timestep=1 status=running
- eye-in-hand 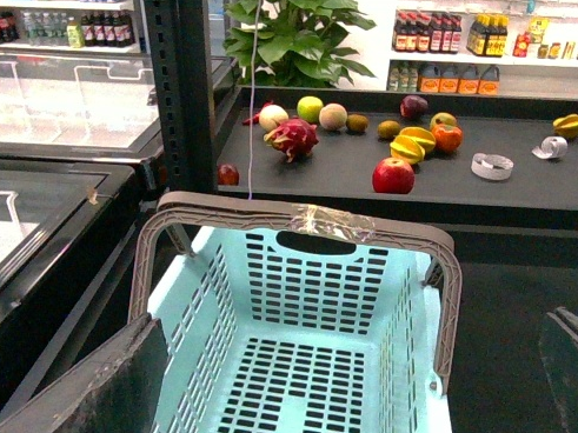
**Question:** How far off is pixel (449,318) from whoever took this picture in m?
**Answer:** 0.395

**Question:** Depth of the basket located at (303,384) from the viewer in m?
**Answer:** 0.629

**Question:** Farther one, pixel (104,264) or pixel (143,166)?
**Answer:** pixel (143,166)

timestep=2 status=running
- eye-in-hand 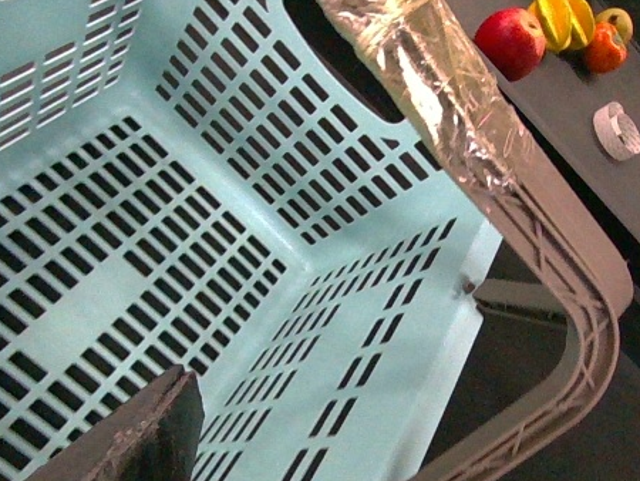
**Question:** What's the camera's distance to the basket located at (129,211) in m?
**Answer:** 0.421

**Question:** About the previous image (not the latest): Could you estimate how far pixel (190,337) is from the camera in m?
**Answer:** 0.538

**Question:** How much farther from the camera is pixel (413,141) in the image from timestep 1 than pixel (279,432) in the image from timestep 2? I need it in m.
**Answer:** 0.940

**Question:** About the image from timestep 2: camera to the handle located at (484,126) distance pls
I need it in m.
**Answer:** 0.151

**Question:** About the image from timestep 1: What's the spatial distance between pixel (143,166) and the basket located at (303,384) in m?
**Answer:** 0.512

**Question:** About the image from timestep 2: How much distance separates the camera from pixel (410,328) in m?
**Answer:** 0.297

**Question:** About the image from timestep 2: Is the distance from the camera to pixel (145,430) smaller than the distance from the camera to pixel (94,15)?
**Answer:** yes

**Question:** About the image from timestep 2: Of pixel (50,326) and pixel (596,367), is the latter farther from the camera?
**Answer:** no

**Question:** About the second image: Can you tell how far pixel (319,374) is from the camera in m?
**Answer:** 0.324

